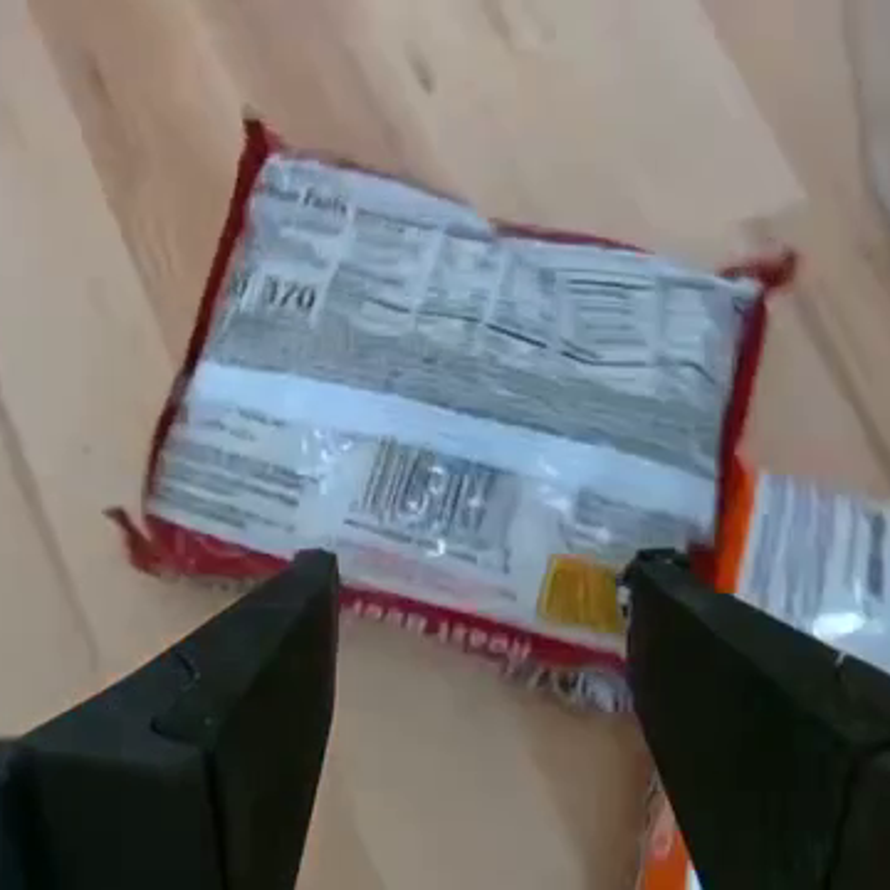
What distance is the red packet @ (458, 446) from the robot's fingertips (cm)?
Approximately 4.0cm.
